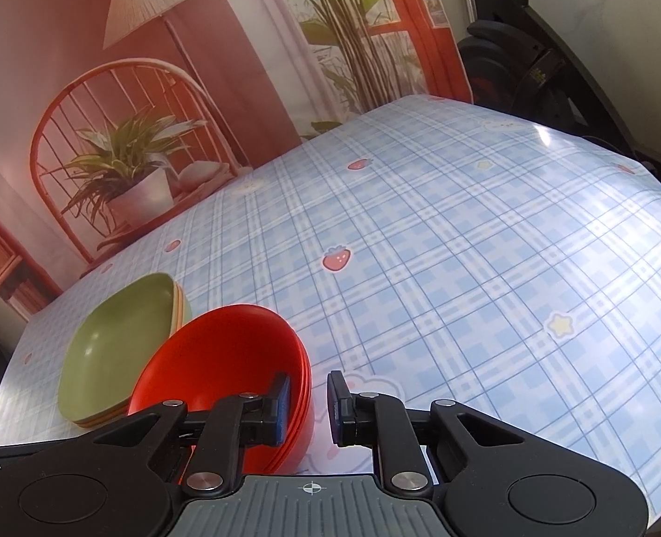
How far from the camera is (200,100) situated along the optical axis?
1.787ft

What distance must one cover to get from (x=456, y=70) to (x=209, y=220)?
1.897 feet

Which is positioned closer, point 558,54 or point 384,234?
point 384,234

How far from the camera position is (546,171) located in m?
0.27

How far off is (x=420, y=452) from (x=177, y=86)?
0.65 m

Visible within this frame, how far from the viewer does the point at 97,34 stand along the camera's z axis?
0.40 metres

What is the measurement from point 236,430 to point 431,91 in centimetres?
72.4

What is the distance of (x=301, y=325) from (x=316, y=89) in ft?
1.68

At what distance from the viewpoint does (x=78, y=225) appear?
590 mm

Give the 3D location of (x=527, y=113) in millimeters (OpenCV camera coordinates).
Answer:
(413, -329, 592)

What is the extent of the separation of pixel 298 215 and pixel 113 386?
252mm

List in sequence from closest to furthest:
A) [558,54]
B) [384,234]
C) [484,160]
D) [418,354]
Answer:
[418,354], [384,234], [484,160], [558,54]

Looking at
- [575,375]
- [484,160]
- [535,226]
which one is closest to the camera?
[575,375]

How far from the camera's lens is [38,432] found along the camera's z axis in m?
0.27

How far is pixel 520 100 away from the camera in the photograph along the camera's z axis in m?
0.58

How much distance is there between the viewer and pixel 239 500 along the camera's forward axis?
0.05 meters

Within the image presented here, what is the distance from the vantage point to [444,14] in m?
0.54

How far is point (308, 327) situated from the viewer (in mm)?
243

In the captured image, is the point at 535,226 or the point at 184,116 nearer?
the point at 535,226

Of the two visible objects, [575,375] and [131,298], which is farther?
[131,298]

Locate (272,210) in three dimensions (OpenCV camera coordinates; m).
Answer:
(-0.065, -0.066, 0.391)

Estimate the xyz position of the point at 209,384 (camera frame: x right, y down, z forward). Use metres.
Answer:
(-0.071, 0.068, 0.189)

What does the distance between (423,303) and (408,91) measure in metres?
0.56
